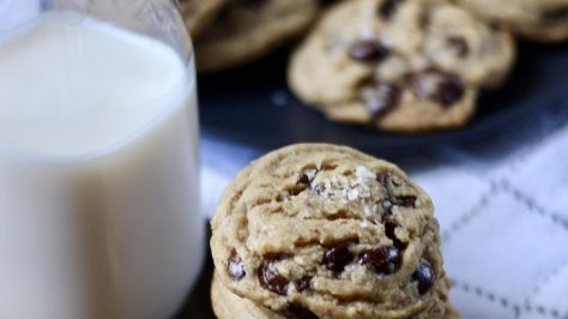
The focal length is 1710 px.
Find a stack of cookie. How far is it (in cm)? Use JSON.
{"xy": [338, 314], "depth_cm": 41.5}
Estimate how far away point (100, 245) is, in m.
0.473
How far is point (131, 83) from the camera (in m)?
0.467
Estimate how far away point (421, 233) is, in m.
0.430
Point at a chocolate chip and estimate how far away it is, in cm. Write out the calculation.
Pixel: (437, 86)
Edge pixels: (410, 79), (464, 92)
Size in the image = √((464 - 410)² + (92 - 79)²) = 56 px
True size ≈ 1.9 cm
Distance from the camera = focal length × true size / size in the image = 1710 × 1.9 / 56 = 58.0 cm
